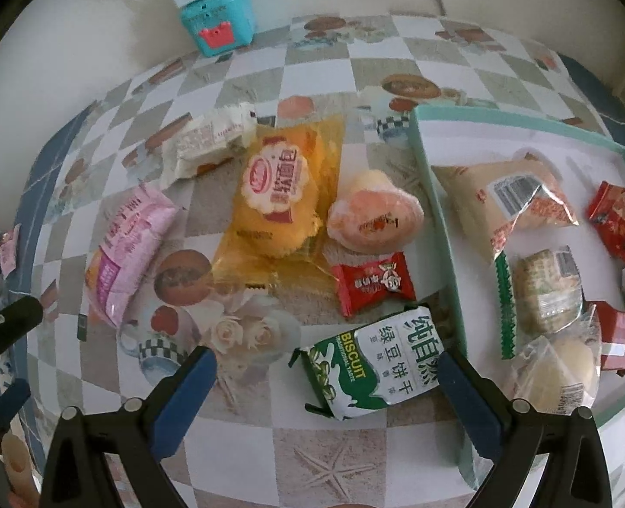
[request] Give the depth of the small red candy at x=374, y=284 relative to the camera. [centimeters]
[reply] 13.3cm
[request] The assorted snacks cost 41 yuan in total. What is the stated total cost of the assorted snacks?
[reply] The stated total cost is 41 yuan.
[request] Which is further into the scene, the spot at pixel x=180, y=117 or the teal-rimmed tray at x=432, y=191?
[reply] the spot at pixel x=180, y=117
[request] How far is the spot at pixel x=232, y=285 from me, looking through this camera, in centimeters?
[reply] 16.0cm
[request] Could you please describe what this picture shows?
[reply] Several individually wrapped snacks lie on a patterned tablecloth beside a tray holding more packets, with dark gripper jaws visible at the lower edge.
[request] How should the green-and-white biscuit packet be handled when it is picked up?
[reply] Grip it gently to avoid crushing it.
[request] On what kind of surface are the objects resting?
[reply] A table with a checkered, patterned tablecloth
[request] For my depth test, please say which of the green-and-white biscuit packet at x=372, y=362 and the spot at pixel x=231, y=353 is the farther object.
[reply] the spot at pixel x=231, y=353
